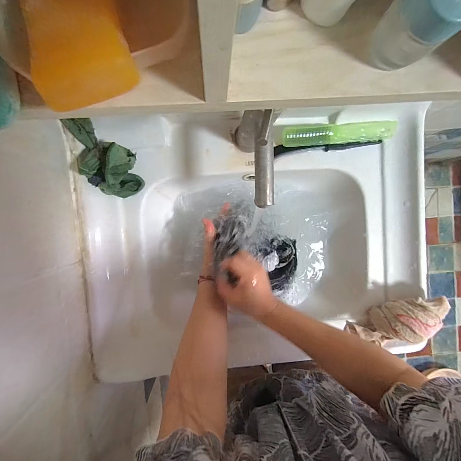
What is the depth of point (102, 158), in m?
0.375
